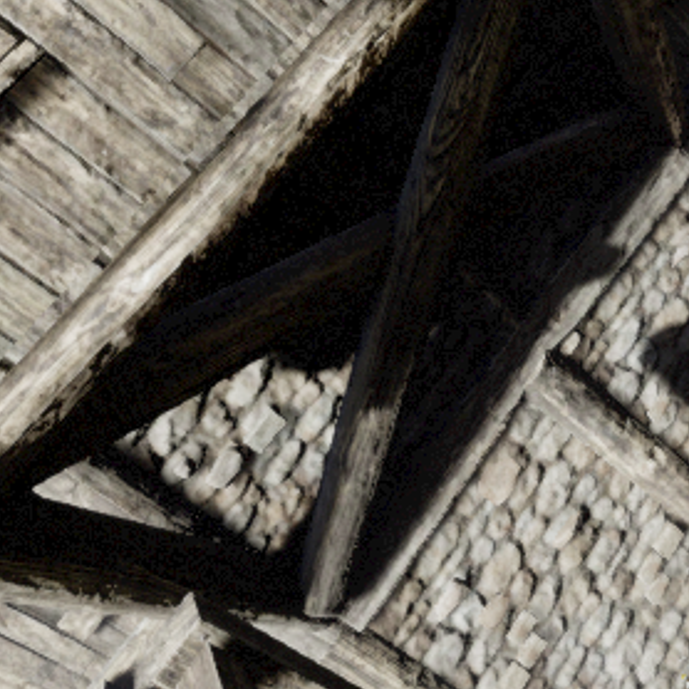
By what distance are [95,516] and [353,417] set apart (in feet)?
5.00

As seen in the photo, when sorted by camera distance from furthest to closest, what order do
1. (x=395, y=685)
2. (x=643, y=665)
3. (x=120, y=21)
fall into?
1. (x=643, y=665)
2. (x=395, y=685)
3. (x=120, y=21)

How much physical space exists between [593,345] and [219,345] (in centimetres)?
339

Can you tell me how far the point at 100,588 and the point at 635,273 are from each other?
4.41 meters

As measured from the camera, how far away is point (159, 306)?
11.7 ft

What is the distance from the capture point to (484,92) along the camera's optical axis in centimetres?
427

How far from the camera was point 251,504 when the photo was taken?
611 centimetres

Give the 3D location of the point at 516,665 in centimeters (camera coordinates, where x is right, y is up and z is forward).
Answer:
(142, -249, 664)

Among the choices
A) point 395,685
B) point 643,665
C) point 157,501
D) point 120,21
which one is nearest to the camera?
point 120,21

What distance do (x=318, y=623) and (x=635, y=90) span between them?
4500 mm

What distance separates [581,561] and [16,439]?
4738mm

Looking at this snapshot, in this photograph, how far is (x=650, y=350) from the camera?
6.49 metres

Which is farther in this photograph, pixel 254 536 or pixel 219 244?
pixel 254 536

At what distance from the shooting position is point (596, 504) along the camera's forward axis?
6638 millimetres

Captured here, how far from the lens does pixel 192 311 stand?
14.2 feet

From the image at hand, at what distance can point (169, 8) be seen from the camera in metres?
3.35

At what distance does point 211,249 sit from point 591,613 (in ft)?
16.1

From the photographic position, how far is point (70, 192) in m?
3.48

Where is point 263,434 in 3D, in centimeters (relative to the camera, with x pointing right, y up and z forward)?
(-51, -59, 600)

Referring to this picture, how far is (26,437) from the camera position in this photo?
3.53m

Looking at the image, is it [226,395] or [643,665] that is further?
[643,665]

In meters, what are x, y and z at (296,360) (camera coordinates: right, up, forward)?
(-0.30, -0.08, 6.01)

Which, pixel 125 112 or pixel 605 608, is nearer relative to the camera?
pixel 125 112
